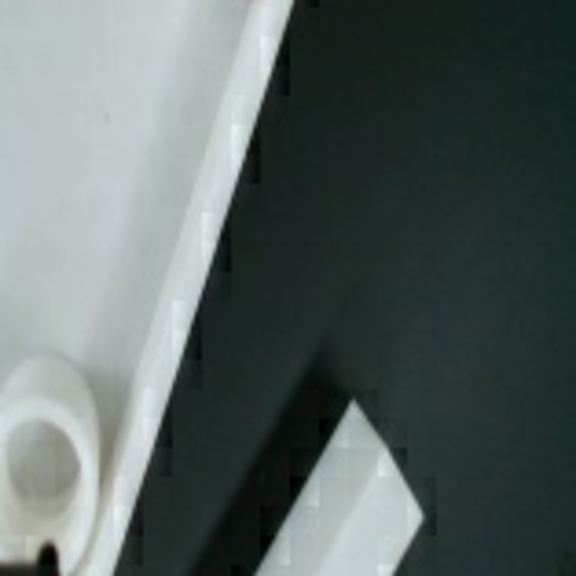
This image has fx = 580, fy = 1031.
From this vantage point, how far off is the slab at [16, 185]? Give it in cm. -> 18
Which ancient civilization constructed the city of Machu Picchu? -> Machu Picchu was constructed by the Inca civilization.
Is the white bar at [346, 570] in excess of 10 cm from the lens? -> yes
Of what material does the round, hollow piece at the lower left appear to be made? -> White plastic
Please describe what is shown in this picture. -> The picture shows part of a pale panel with a raised edge and a round, hollow fitting, beside a white piece with an angled end, against a dark surface.
